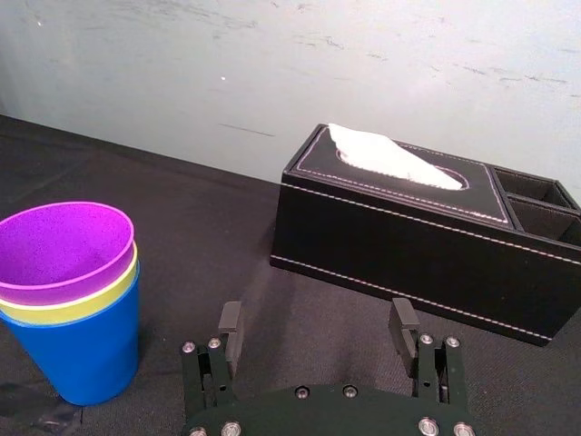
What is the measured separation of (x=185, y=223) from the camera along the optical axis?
357mm

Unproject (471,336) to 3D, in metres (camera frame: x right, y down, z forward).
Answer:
(0.144, 0.091, 0.288)

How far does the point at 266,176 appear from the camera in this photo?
0.747 m

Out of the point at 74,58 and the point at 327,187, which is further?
the point at 74,58

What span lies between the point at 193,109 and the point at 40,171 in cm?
36.5

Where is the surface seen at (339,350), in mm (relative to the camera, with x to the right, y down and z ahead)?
(33, 92, 261)

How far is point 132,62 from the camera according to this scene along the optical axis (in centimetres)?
69.6

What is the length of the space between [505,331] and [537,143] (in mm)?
424

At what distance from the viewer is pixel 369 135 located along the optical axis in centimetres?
30.9

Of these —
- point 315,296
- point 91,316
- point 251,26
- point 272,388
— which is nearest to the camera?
point 91,316

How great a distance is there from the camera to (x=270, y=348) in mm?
254

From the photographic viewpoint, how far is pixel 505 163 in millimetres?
605

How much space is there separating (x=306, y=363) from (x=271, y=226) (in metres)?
0.160

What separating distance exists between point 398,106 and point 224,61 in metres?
0.319

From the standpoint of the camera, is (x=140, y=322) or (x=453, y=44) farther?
(x=453, y=44)

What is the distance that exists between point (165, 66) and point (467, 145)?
0.572 m

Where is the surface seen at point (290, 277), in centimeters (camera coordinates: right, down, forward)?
(-0.3, 4.7, 31.6)

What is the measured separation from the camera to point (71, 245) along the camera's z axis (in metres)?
0.193

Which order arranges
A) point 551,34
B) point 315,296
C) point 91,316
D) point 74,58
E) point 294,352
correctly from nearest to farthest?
point 91,316 < point 294,352 < point 315,296 < point 551,34 < point 74,58

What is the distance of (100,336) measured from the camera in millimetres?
170

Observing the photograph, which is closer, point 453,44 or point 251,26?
point 453,44

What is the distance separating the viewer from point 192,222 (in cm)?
36.1

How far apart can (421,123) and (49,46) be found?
2.480 ft
